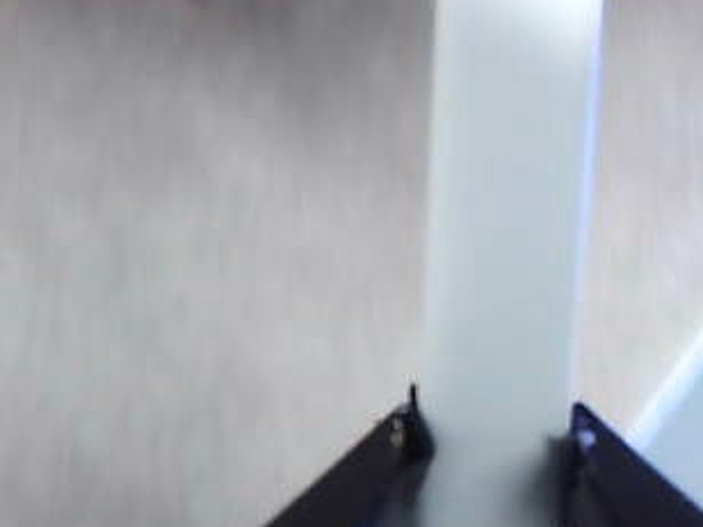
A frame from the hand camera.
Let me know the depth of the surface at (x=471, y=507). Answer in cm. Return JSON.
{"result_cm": 11.7}
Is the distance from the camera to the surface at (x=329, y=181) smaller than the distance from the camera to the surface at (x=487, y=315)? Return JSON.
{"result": false}
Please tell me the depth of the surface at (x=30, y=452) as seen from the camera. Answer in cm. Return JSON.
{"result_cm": 30.9}
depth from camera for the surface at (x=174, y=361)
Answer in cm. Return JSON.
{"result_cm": 28.7}
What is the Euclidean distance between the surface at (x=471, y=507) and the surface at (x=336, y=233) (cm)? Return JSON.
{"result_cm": 15.1}
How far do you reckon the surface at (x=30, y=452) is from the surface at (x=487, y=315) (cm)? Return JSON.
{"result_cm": 22.7}
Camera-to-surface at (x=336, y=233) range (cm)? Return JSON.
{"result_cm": 26.3}
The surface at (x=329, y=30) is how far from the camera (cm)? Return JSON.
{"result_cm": 25.0}
